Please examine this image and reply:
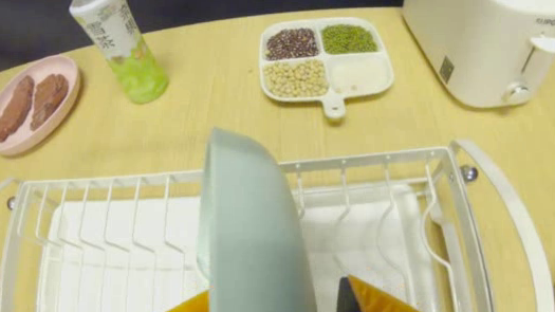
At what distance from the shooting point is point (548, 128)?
32.5 cm

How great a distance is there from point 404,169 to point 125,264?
290 mm

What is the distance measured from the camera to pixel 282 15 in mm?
537

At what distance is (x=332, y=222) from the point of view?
0.296 metres

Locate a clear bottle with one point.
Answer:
(116, 37)

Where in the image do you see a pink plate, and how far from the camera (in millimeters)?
(32, 103), 467 millimeters

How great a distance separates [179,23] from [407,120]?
0.468 meters

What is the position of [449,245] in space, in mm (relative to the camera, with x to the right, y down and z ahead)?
(143, 86, 249)

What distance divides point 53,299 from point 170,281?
5.84 inches

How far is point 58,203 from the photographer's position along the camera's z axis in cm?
33.0

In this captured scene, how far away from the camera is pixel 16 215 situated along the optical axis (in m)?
0.263

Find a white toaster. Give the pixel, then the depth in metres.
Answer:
(482,29), 0.259 metres

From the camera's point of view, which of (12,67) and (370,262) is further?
(12,67)

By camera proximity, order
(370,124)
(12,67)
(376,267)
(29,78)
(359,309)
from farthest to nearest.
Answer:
(12,67) → (29,78) → (370,124) → (376,267) → (359,309)

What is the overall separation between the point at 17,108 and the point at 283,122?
46.4 cm

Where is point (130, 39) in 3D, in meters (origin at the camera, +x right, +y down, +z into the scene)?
(-0.167, -0.149, 0.338)

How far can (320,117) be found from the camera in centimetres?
37.6

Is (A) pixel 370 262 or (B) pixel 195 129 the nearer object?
(A) pixel 370 262

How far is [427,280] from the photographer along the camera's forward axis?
9.88 inches

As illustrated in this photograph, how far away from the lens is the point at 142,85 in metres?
0.399
